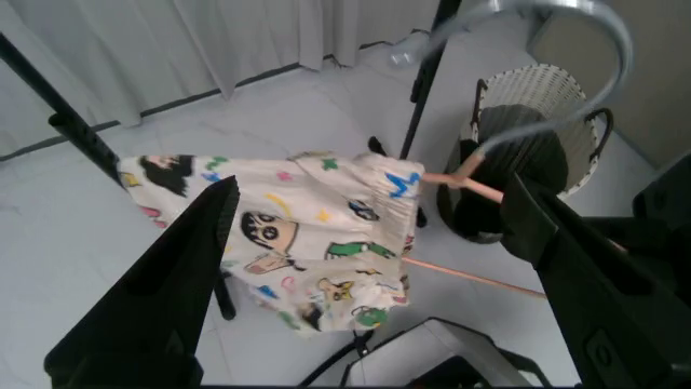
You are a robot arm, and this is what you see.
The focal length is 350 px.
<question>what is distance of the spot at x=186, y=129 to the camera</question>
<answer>Around 1410 mm.</answer>
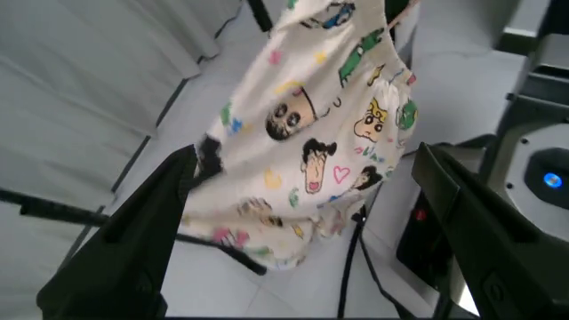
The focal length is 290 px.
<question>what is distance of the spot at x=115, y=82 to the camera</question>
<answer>Around 1302 mm.</answer>
